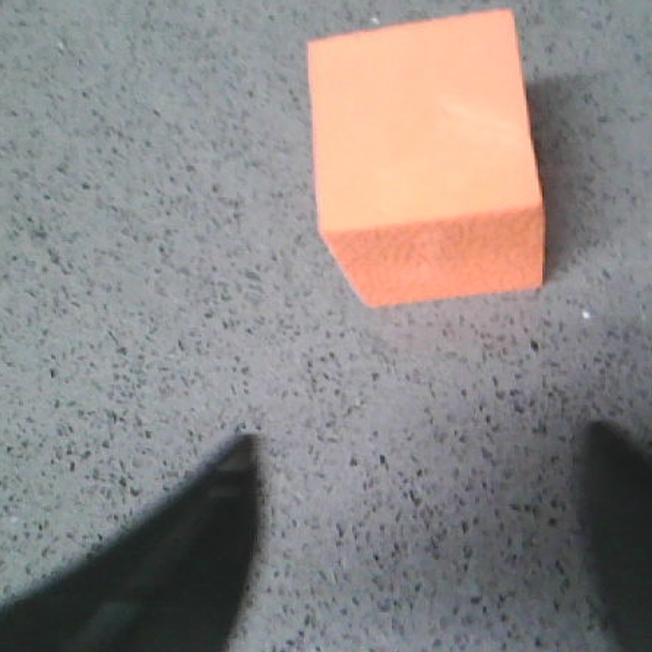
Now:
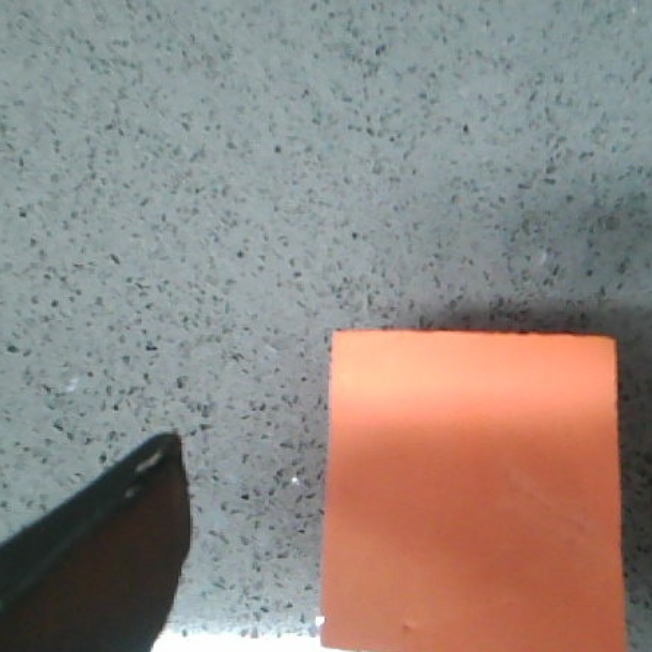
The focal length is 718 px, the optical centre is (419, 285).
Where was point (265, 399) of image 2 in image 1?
[280, 184]
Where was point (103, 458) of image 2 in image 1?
[161, 243]
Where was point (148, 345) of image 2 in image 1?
[186, 162]
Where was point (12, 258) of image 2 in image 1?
[78, 120]
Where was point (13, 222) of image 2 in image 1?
[77, 96]
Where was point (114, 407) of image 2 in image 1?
[166, 207]
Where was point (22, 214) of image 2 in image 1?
[83, 89]
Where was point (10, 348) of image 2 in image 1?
[83, 181]
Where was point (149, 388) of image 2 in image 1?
[191, 190]
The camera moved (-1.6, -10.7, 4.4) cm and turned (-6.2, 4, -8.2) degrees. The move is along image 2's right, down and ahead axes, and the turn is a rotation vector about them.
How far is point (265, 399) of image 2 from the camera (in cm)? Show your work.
In image 1: (280, 184)
Lens distortion: small
Without the rotation = (280, 184) rotated by (6.2, -4, 8.2) degrees = (246, 78)
Shift in y = 78 - 399 = -321 px
Pixels from centre = 78 - 285 = -207 px
Depth = (focal length * move down - pixels from centre * move ahead) / shift = (718 * (-10.7) - (-207) * 4.4) / (-321) = (-7682.6 - (-910.8)) / (-321) = -6771.8 / (-321) = 21.1 cm
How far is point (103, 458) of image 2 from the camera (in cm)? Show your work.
In image 1: (161, 243)
Lens distortion: small
Without the rotation = (161, 243) rotated by (6.2, -4, 8.2) degrees = (113, 120)
Shift in y = 120 - 458 = -338 px
Pixels from centre = 120 - 285 = -165 px
Depth = (focal length * move down - pixels from centre * move ahead) / shift = (718 * (-10.7) - (-165) * 4.4) / (-338) = (-7682.6 - (-726)) / (-338) = -6956.6 / (-338) = 20.6 cm
